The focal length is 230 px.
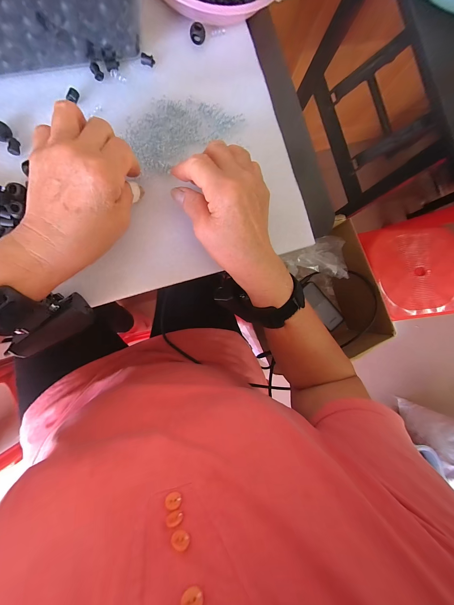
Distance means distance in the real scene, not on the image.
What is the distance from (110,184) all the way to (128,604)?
26.9 cm

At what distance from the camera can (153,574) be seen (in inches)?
5.66

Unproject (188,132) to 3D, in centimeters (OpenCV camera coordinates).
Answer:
(-4.4, -19.5, 26.6)

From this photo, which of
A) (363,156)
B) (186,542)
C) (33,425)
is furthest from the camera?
(363,156)

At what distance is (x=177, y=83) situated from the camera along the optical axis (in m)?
0.271

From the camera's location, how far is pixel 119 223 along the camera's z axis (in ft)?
0.676

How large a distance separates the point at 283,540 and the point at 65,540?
0.474 feet

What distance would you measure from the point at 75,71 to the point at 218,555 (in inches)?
17.92

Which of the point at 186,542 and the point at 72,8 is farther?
the point at 72,8

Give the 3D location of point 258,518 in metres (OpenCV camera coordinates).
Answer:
(0.022, 0.154, 0.165)

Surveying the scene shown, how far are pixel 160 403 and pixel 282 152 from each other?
331 millimetres

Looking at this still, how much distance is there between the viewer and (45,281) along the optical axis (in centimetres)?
18.3

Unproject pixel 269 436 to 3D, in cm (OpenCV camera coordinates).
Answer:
(3.9, 12.5, 21.6)

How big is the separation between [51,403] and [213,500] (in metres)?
0.335

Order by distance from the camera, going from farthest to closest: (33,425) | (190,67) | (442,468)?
(442,468) → (33,425) → (190,67)

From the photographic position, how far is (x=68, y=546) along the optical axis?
0.497ft

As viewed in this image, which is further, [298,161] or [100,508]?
[298,161]

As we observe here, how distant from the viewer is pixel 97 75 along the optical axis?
0.253 meters

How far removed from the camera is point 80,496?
0.176 m

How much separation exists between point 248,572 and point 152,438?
12.0cm

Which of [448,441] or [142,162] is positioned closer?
[142,162]

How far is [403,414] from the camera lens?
46.17 inches

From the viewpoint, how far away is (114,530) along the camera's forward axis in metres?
0.161
